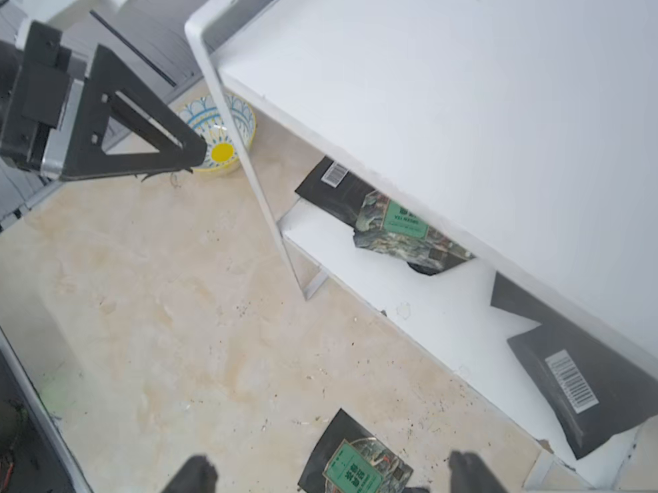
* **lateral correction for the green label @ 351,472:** Right
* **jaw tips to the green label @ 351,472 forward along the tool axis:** 0.214 meters
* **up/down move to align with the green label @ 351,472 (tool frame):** Down by 0.311 meters
